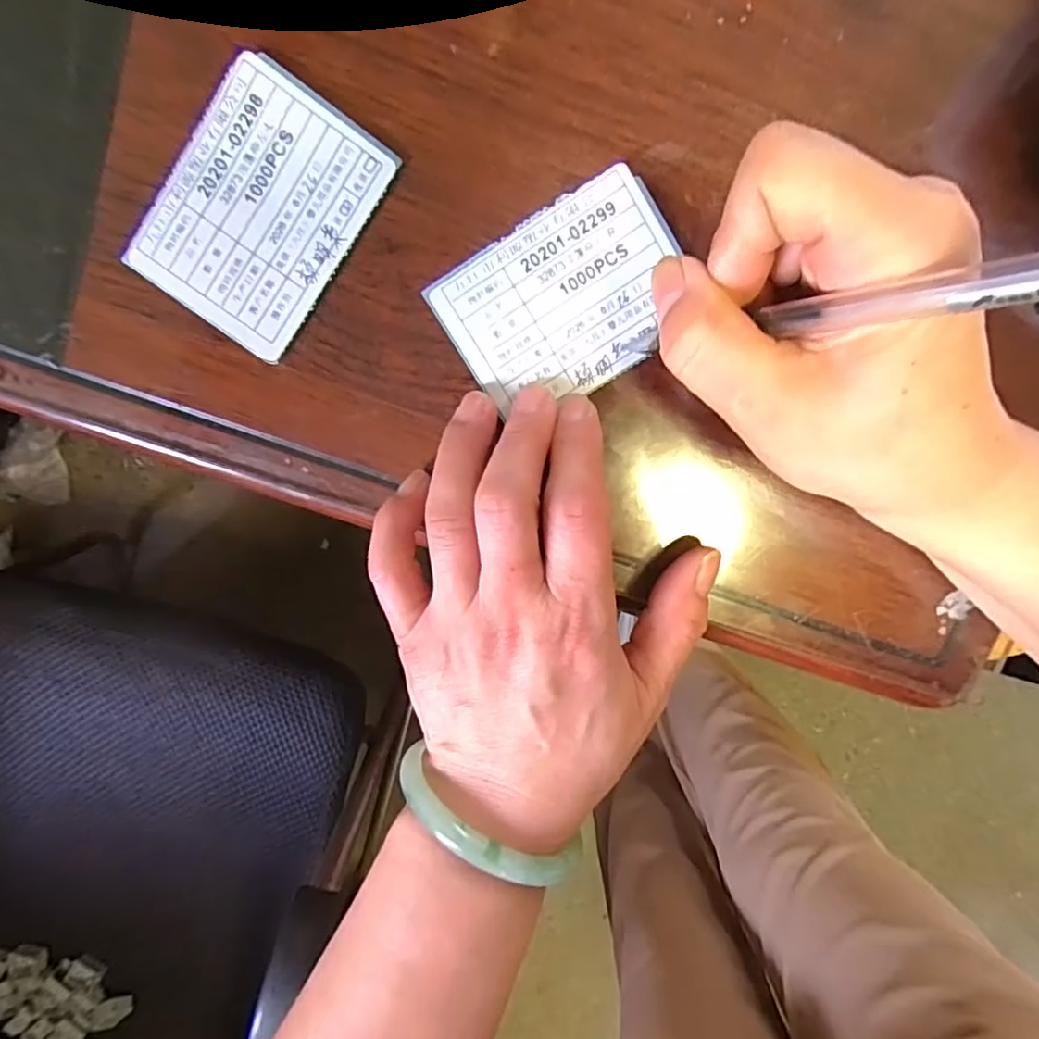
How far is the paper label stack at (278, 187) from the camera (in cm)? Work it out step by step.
Endpoints: (324, 99), (190, 312)
Actual size ≈ 8.8 cm
Size in pixels = √((324 − 190)² + (312 − 99)²) = 252 px
Focal length ≈ 600 px
Depth = focal length × actual size ÷ size in pixels = 600 × 8.8 ÷ 252 = 21.0 cm
